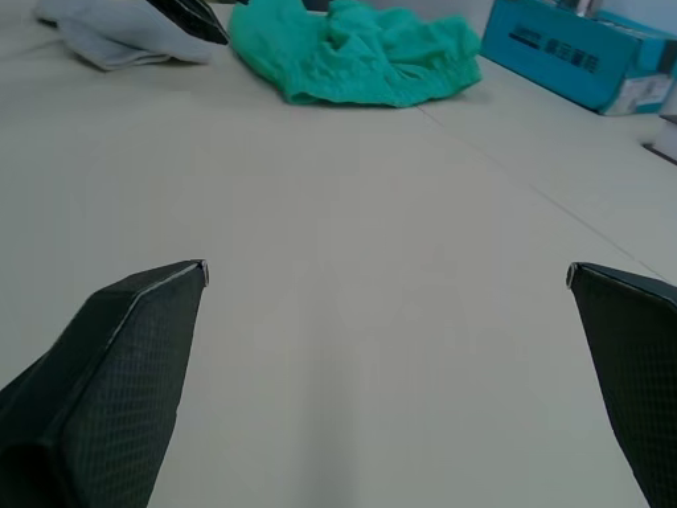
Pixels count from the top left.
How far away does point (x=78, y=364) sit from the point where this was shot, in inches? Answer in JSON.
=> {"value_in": 2.5}
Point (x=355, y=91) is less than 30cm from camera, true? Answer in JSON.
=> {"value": false}
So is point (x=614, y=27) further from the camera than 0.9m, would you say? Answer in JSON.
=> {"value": false}
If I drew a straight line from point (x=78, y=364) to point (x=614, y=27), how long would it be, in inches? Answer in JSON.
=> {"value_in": 26.8}
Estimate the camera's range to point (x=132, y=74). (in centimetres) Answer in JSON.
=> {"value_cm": 42.2}
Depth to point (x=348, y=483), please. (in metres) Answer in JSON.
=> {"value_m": 0.170}
